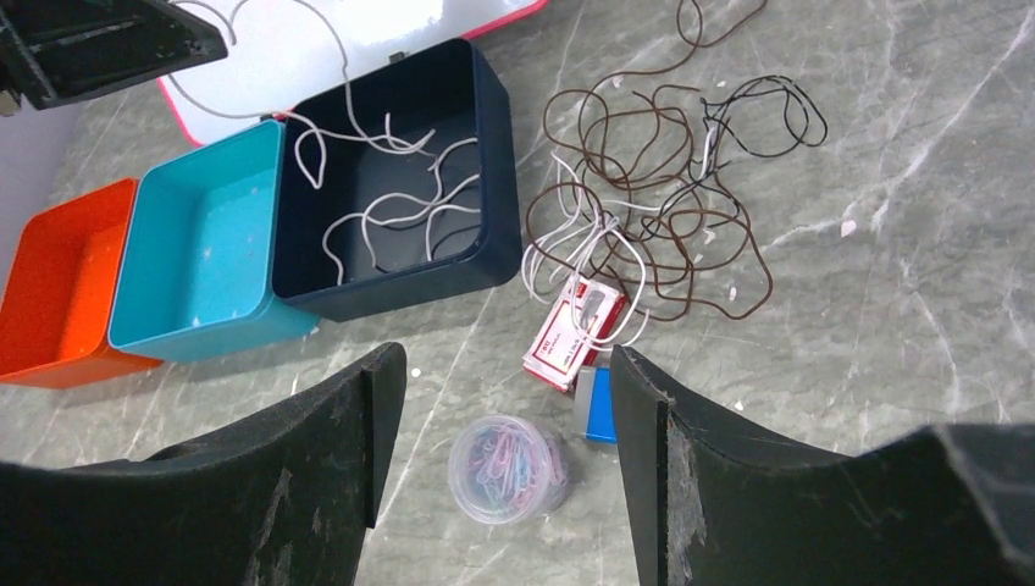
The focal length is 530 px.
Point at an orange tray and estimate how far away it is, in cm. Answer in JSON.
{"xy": [84, 253], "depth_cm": 61.2}
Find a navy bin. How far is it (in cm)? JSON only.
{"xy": [439, 92], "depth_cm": 45.3}
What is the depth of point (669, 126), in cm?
37.4
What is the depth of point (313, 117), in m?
0.460
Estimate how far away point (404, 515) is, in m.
0.362
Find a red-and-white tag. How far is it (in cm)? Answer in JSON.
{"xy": [558, 353], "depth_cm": 33.8}
